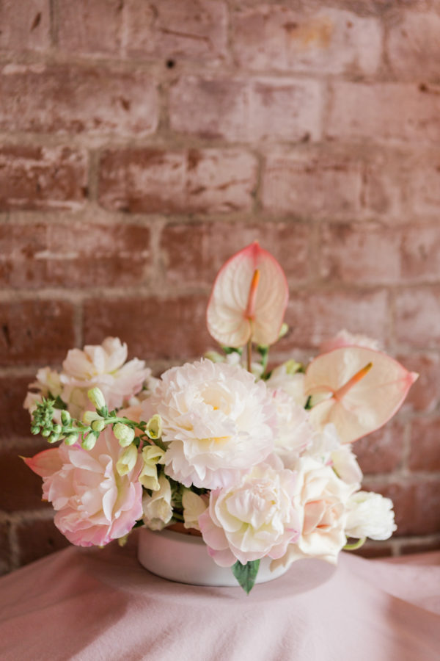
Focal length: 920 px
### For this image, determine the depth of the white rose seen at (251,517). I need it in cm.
93.8 centimetres

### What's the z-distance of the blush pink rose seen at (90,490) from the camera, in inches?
37.3 inches

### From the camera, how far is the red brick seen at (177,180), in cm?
133.3 centimetres

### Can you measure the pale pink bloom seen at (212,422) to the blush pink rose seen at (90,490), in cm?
14.6 centimetres

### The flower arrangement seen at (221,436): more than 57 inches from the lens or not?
no

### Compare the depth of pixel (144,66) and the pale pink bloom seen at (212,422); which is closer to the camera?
the pale pink bloom seen at (212,422)

